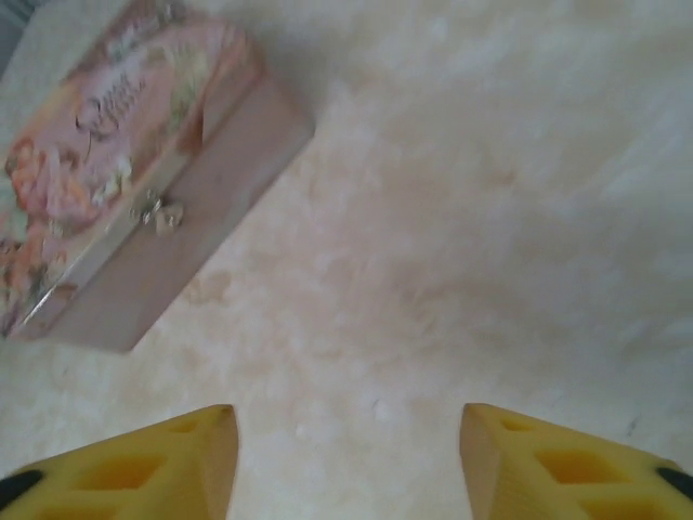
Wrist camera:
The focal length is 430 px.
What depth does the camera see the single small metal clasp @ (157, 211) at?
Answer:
27.1 cm
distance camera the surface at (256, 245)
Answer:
31.5 cm
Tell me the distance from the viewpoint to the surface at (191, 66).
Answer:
27.5 cm
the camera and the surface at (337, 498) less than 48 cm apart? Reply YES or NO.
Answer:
YES
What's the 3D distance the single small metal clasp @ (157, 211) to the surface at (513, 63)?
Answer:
25.1 cm
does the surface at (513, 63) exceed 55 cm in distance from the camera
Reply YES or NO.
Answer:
NO
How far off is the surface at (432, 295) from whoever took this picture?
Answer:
24.7 cm
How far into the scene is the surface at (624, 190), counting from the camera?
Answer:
22.3 cm
